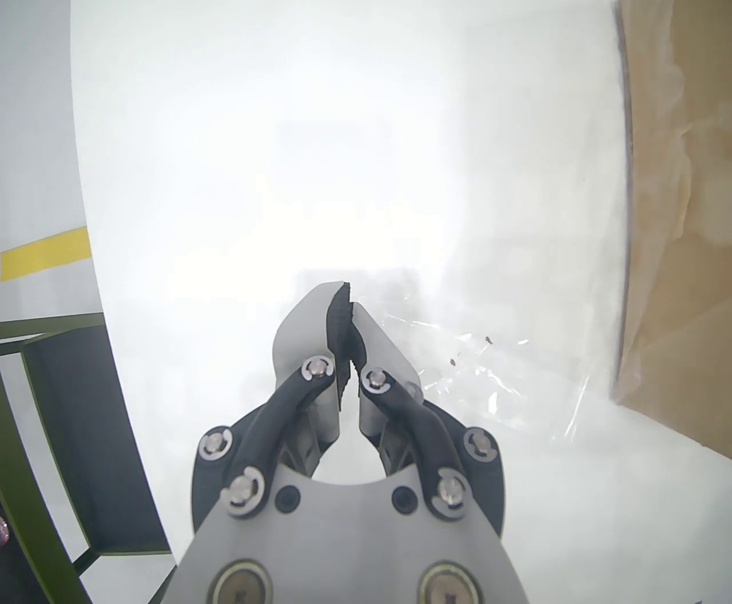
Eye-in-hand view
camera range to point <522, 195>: 14.3 cm.
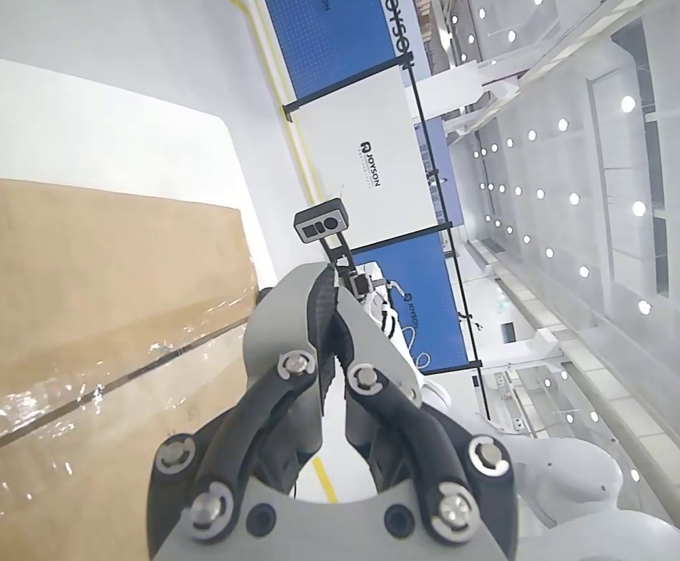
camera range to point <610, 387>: 462.3 cm.
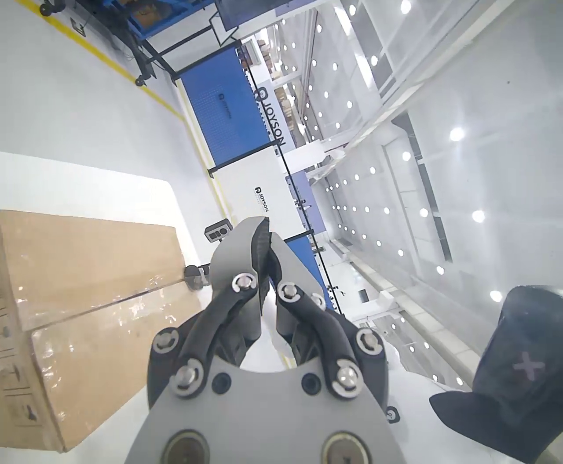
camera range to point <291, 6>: 244.0 cm.
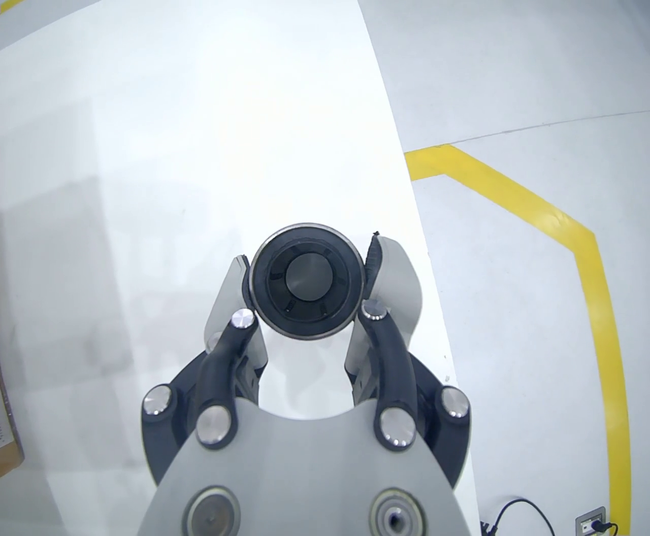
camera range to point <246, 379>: 8.3 cm.
